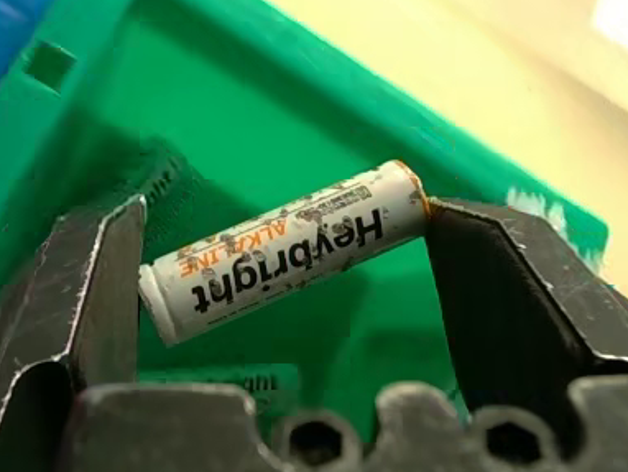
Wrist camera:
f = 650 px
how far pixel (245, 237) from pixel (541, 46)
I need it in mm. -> ~189 millimeters
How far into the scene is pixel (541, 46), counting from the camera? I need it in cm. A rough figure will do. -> ~25 centimeters
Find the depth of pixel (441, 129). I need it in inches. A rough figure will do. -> ~6 inches
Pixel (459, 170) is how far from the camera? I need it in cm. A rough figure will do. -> ~14 centimeters
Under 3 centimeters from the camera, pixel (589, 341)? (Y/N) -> N
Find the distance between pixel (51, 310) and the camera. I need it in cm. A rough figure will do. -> ~6 centimeters
